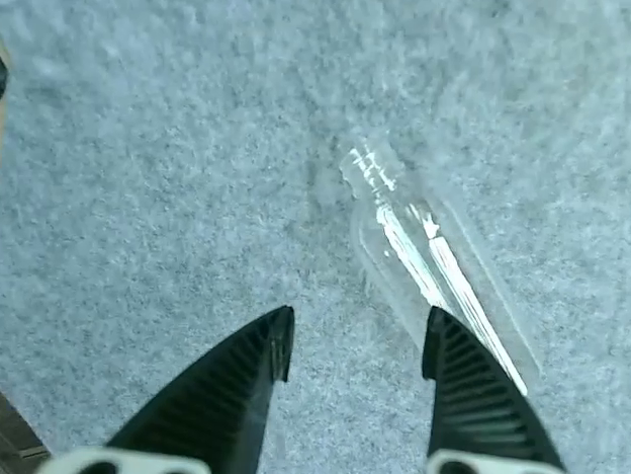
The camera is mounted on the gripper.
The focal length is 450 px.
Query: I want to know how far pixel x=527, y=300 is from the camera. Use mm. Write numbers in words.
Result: One hundred ninety-nine millimetres
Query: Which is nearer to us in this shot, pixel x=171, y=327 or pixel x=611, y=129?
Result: Pixel x=611, y=129
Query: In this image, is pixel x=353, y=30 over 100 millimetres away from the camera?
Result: Yes
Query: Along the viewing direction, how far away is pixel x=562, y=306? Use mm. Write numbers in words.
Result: Two hundred millimetres
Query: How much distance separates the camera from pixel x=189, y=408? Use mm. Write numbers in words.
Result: Eighty-eight millimetres
